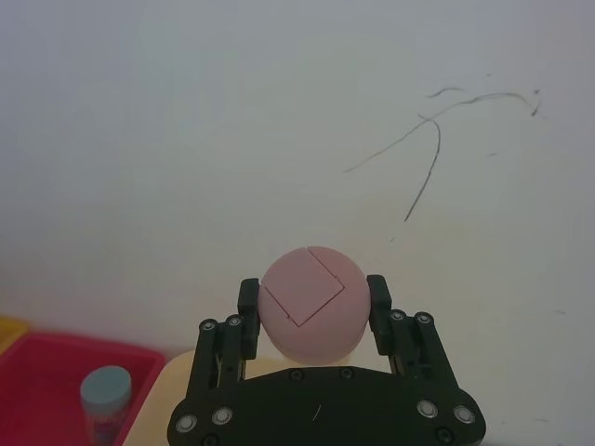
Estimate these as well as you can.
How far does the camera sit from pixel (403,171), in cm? It's 37.4 centimetres away.
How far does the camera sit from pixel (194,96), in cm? It's 35.2 centimetres away.
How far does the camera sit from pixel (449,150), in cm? It's 36.0 centimetres away.
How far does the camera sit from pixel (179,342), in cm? It's 48.3 centimetres away.
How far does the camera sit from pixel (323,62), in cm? It's 33.3 centimetres away.
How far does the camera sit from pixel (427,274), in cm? It's 42.4 centimetres away.
